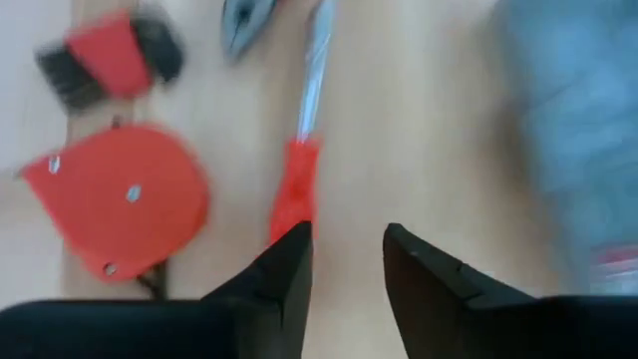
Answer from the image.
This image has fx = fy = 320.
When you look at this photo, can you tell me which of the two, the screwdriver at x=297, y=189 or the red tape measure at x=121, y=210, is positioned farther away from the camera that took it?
the screwdriver
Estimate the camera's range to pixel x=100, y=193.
12.6 cm
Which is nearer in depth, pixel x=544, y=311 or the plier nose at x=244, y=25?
pixel x=544, y=311
